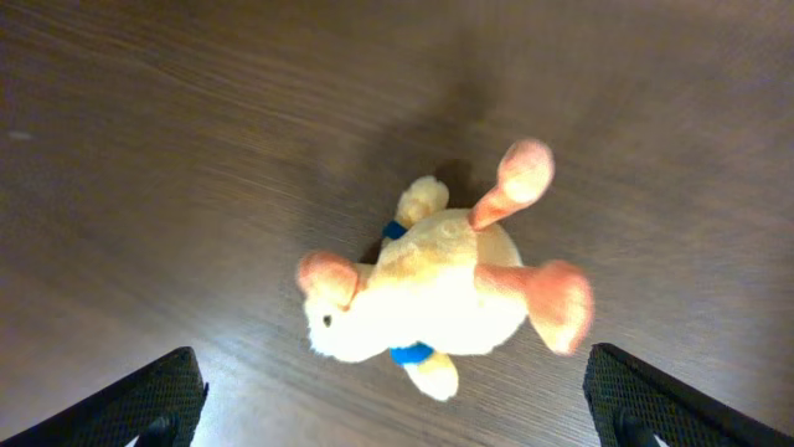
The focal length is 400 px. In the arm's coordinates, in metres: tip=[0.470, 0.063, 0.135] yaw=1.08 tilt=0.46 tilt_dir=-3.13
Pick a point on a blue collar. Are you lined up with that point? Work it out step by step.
Blue collar: at (406, 355)
Spot straight below the gripper: (439, 292)
Offset right in the picture: about -0.018 m
Offset up in the picture: about -0.038 m
Picture right, in the arm's axes = (cos(yaw), sin(yaw)) = (cos(1.08), sin(1.08)) = (0.471, 0.882)
Picture up, in the arm's axes = (-sin(yaw), cos(yaw)) = (-0.882, 0.471)
Move = offset right * picture right + offset up * picture up = -0.018 * (0.471, 0.882) + (-0.038) * (-0.882, 0.471) = (0.025, -0.034) m
New position = tip + move = (0.470, 0.063) + (0.025, -0.034) = (0.495, 0.029) m
Distance to move = sqrt(0.025^2 + (-0.034)^2) = 0.042 m
Lined up (within 0.02 m)? 0.042 >= 0.02, so no
